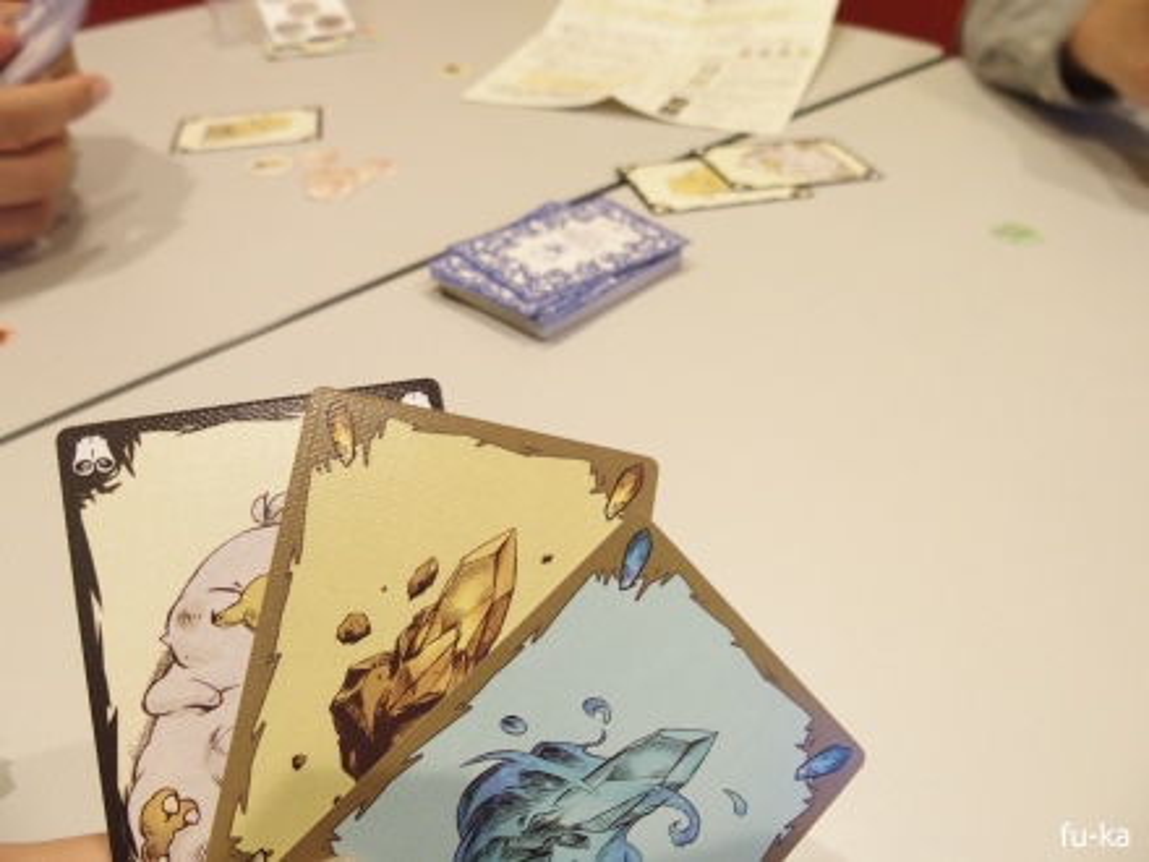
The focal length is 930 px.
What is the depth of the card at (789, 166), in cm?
52.2
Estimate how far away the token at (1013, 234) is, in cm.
44.7
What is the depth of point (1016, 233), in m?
0.45
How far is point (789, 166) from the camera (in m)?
0.52
